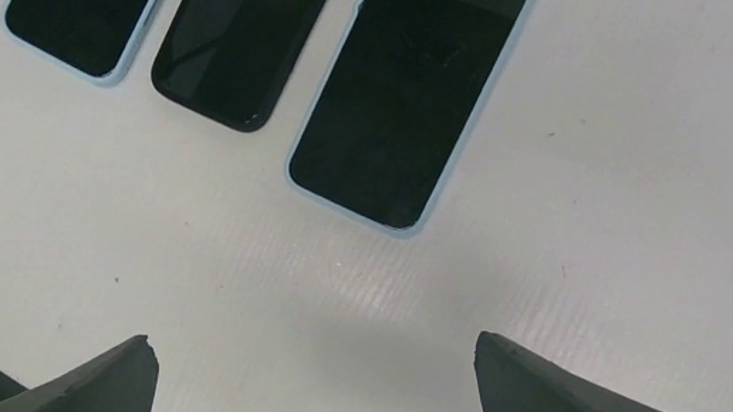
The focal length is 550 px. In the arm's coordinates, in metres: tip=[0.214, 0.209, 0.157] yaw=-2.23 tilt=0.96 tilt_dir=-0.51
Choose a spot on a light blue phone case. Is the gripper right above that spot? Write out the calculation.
Light blue phone case: pixel (145, 17)
Spot straight below the gripper: (374, 321)
Gap right in the image ≈ -0.134 m
Gap up in the image ≈ 0.181 m
Image right, in the arm's axes = (cos(yaw), sin(yaw)) = (cos(-2.23), sin(-2.23)) = (-0.612, -0.790)
Image up, in the arm's axes = (-sin(yaw), cos(yaw)) = (0.790, -0.612)
Move = gap right × image right + gap up × image up = -0.134 × (-0.612, -0.790) + 0.181 × (0.790, -0.612) = (0.225, -0.005) m
Target = tip + move = (0.214, 0.209) + (0.225, -0.005) = (0.439, 0.204) m
Distance to move = √(0.225² + (-0.005)²) = 0.225 m
Lined up (within 0.02 m)? 0.225 ≥ 0.02, so no
